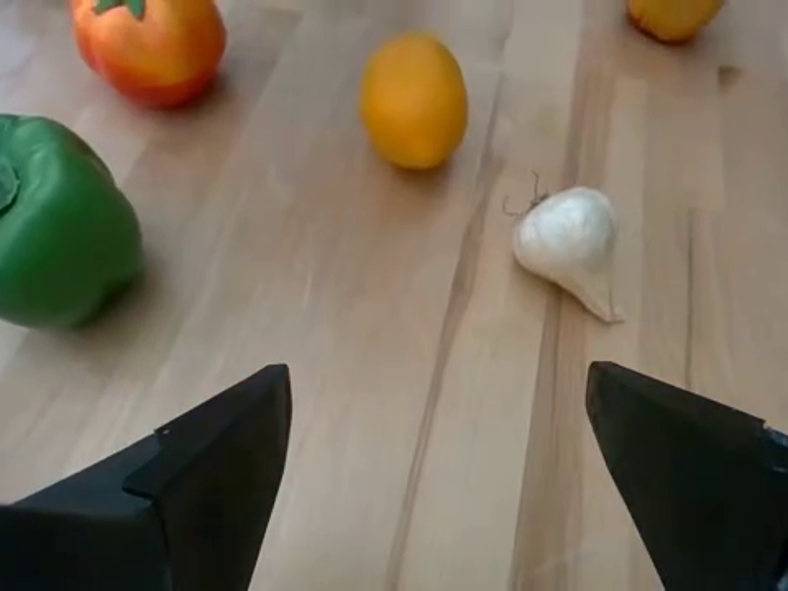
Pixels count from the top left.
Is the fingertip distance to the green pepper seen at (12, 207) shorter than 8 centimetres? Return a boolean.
false

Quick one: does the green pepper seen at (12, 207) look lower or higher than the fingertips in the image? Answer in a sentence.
The green pepper seen at (12, 207) is higher in the image.

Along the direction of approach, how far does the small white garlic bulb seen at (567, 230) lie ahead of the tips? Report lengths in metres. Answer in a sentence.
Only counting the approach direction, the small white garlic bulb seen at (567, 230) is forward of the fingertip plane by 0.138 metres.

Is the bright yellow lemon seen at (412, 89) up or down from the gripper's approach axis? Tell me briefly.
It's up in the gripper's frame.

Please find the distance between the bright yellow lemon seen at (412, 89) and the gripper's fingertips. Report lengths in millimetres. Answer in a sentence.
The Euclidean distance from the gripper fingertips to the bright yellow lemon seen at (412, 89) is 195 millimetres.

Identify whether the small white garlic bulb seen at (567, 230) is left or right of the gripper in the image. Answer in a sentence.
To center on the small white garlic bulb seen at (567, 230), the arm must translate right.

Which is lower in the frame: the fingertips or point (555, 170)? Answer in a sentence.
The fingertips are lower in the frame.

